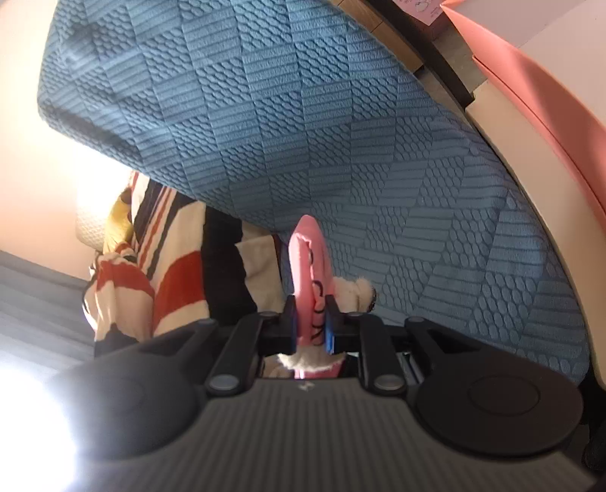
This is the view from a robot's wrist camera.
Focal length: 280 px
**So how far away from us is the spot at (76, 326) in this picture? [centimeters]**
191.6

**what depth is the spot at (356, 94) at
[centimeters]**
31.9

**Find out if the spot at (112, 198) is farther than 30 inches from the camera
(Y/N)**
Y

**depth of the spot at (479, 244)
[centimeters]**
23.9

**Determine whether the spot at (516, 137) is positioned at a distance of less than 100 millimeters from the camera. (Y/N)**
N

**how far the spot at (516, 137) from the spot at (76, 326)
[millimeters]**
3122

